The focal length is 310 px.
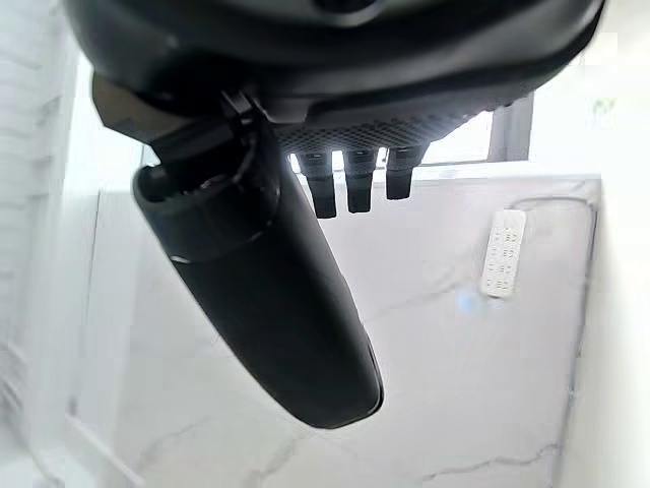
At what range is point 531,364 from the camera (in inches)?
27.05

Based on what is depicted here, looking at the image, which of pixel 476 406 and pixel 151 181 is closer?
pixel 151 181

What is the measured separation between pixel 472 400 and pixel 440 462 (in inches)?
7.35

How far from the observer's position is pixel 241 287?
0.059 meters

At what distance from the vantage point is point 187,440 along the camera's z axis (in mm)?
1096

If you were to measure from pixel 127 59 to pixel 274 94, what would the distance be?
0.81 inches

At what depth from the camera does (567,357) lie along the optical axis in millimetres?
653

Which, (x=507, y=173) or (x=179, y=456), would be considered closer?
(x=507, y=173)

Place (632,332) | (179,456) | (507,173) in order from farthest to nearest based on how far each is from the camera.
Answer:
(179,456) → (507,173) → (632,332)

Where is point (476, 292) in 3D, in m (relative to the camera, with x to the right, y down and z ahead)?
(0.389, 0.099, 0.767)

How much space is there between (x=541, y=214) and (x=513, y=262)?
128mm

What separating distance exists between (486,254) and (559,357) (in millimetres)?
267

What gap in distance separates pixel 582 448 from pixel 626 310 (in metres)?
0.303

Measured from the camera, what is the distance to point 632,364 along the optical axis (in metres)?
0.543

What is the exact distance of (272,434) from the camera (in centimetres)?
90.7

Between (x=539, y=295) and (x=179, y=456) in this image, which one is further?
(x=179, y=456)

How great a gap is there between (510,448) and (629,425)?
24.4 cm

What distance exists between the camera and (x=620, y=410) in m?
0.571

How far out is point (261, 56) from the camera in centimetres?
4.3

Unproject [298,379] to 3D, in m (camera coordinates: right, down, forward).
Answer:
(-0.006, 0.031, 0.075)

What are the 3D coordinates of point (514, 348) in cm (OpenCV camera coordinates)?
(44.7, 22.2, 70.9)

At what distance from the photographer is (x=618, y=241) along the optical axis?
2.022ft

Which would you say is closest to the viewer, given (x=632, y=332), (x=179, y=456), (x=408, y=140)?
(x=408, y=140)
